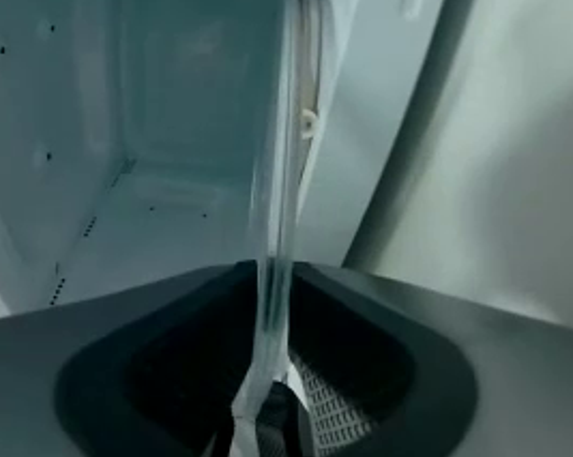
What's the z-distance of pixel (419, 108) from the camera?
12.8cm.

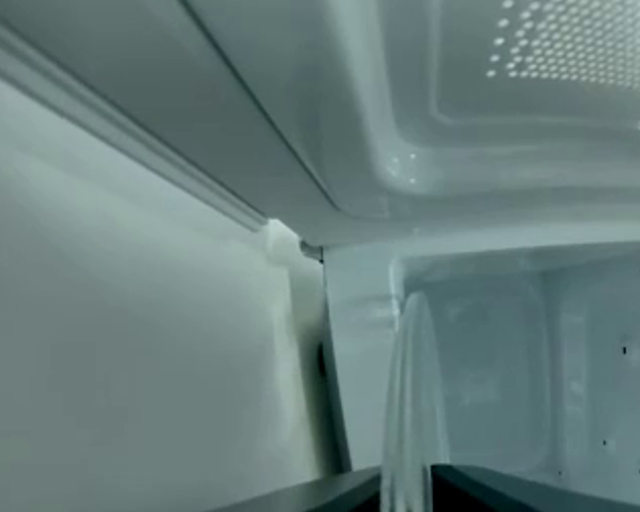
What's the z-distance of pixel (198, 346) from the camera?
9.1cm.

